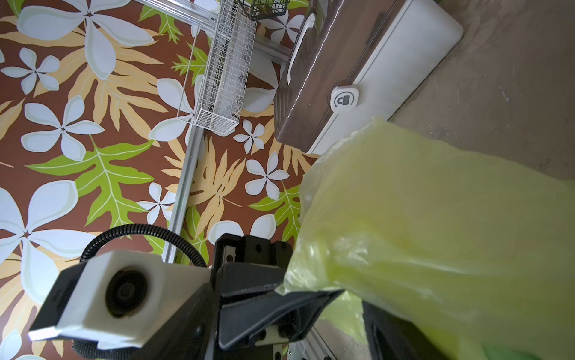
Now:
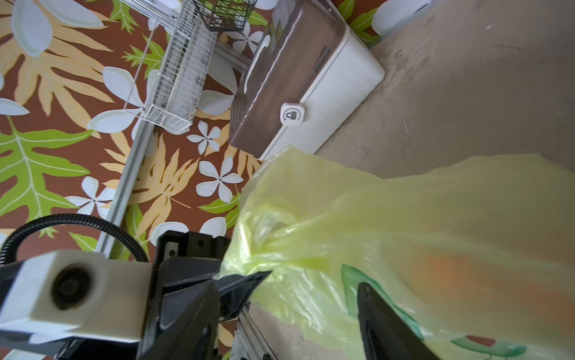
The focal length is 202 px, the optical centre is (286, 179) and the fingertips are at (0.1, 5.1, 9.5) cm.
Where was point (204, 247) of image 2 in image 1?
[262, 253]
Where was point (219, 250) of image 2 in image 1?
[278, 257]
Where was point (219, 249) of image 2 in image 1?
[278, 256]
